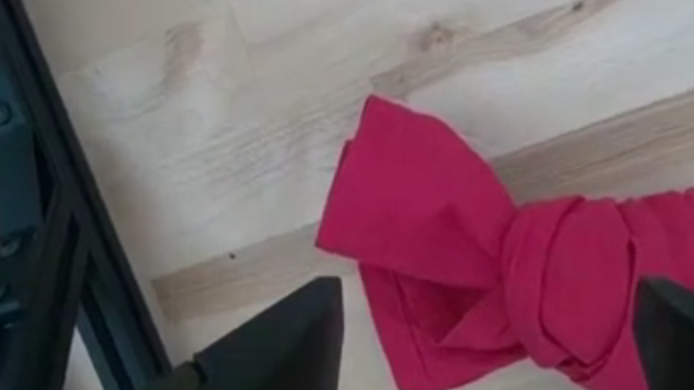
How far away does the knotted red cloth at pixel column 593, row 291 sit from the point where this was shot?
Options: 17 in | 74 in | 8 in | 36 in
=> 8 in
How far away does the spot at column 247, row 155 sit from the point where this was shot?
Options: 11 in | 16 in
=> 11 in
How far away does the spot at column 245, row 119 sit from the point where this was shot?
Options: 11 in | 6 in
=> 11 in
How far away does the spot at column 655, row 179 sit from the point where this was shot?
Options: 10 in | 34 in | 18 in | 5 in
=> 10 in
